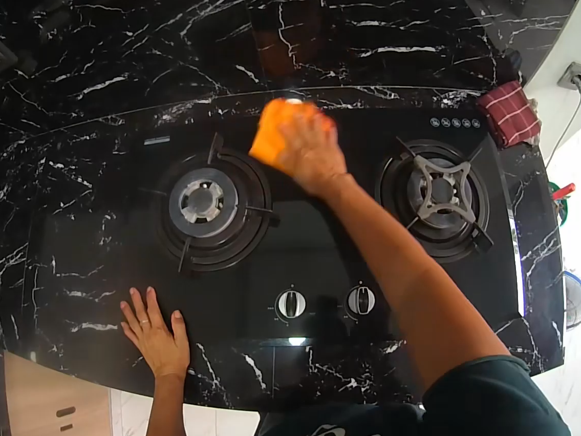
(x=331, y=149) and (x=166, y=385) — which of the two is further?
(x=331, y=149)

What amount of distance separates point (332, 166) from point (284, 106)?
16.9cm

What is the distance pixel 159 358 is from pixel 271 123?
0.451 m

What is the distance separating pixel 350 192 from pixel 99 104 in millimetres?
631

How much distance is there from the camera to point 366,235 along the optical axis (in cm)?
38.5

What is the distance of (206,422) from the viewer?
1.192m

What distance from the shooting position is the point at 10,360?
23.74 inches

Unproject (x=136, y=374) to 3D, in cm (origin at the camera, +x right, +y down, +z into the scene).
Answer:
(-27.6, 29.4, 47.9)

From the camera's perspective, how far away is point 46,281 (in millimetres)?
534

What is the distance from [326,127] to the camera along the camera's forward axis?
0.555m

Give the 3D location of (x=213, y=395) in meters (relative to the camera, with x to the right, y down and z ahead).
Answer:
(-0.121, 0.300, 0.459)

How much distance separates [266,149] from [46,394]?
1.130m

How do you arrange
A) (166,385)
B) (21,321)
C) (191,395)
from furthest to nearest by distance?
(21,321)
(191,395)
(166,385)

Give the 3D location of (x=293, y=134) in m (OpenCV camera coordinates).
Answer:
(0.008, -0.147, 0.544)

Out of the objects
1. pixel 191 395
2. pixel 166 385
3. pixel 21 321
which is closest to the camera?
pixel 166 385

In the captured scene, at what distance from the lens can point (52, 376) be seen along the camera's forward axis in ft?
2.587

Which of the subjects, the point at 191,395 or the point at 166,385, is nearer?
the point at 166,385

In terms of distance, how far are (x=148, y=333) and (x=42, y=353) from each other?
328mm

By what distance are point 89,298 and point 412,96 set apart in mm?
775

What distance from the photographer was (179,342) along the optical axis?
46.3 cm

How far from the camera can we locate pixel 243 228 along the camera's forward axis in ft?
1.728

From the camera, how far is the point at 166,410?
1.210ft
